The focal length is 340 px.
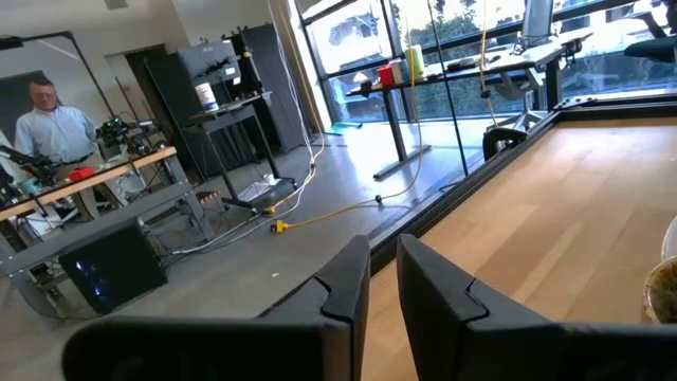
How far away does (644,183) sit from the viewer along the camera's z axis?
0.426 meters

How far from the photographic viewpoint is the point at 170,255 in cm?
278.5

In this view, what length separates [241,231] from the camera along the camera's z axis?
2.887m

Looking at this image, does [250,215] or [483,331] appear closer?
[483,331]

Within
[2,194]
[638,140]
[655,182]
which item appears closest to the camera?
[655,182]

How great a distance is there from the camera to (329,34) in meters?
4.271

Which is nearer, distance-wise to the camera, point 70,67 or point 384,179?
point 384,179

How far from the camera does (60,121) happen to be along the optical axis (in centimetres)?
251.2

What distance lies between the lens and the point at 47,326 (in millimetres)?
2299

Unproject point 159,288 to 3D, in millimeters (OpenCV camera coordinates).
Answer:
(-1277, 658, 2380)

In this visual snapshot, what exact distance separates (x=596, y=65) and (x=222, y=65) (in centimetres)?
302.4

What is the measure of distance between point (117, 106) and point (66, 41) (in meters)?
0.729

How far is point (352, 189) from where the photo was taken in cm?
303.5

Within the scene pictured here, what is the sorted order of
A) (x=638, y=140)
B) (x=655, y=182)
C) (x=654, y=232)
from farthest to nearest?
(x=638, y=140) → (x=655, y=182) → (x=654, y=232)

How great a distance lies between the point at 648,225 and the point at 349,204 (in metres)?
2.425

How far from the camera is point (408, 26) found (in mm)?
3400

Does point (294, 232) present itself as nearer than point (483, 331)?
No

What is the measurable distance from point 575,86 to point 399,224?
317.4cm

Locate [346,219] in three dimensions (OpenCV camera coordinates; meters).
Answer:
(0.035, 0.187, 2.547)

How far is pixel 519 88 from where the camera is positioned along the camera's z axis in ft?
9.816

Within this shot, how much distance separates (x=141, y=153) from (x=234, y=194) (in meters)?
1.290

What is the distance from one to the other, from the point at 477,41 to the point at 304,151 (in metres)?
2.431

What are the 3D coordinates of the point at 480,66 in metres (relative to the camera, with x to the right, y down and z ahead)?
(0.856, -0.789, 2.095)
